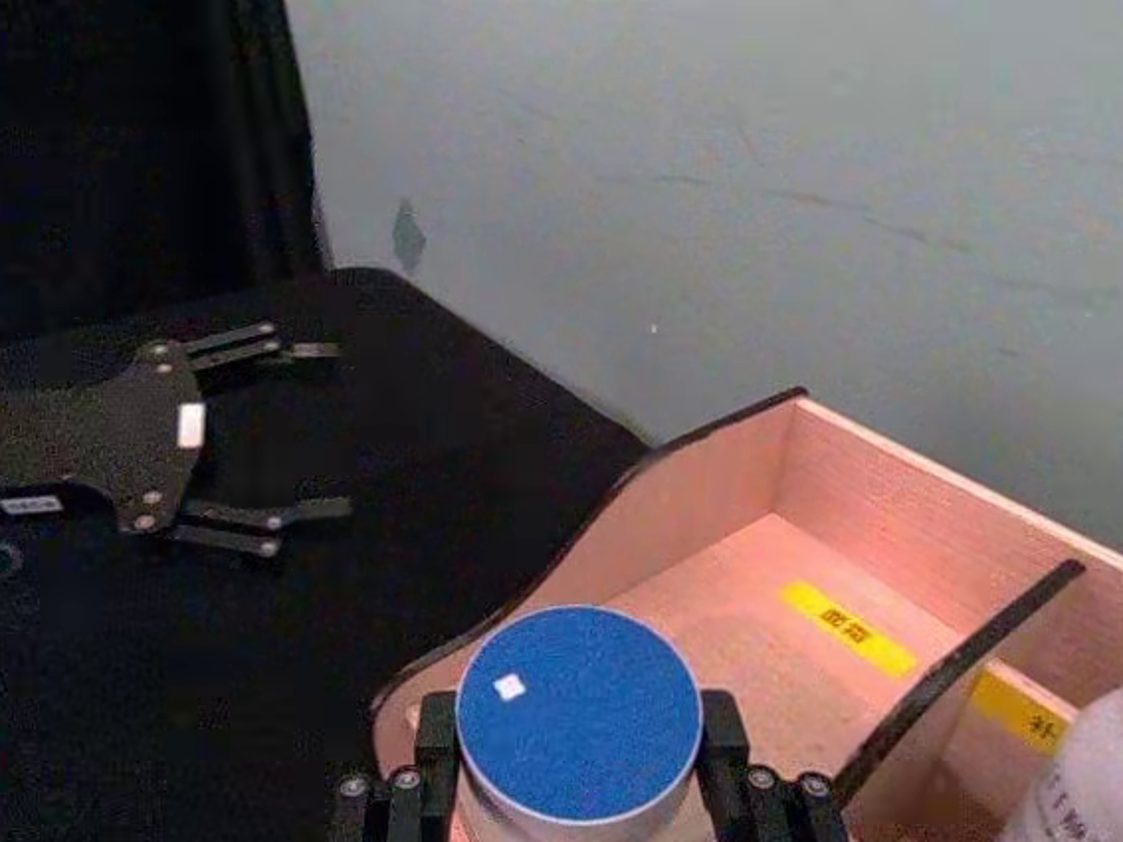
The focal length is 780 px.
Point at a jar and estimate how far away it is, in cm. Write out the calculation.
Position in the image: (575, 714)
Opposite edges: (461, 740), (702, 728)
Span in pixels = √((702 − 461)² + (740 − 728)²) = 241 px
Real span ≈ 4.5 cm
Depth = focal length × real span / span in pixels = 780 × 4.5 / 241 = 14.6 cm
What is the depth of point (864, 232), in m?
0.343
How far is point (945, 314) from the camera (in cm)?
32.5
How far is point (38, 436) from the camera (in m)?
0.276
